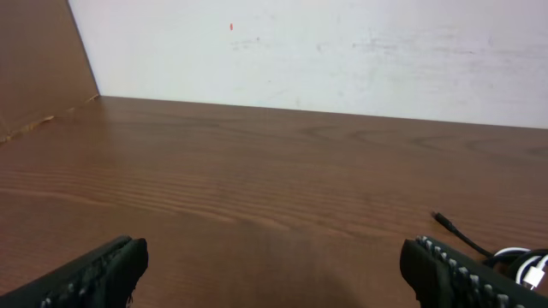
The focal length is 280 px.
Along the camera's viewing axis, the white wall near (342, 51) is 0.545 m out.
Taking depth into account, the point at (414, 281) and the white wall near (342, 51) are 0.523 m apart.
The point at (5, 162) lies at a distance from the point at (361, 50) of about 0.642 m.
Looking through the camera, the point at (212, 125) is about 0.552 m away.
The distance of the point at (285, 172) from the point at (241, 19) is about 0.329 m.
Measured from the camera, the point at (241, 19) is 0.546 m away.
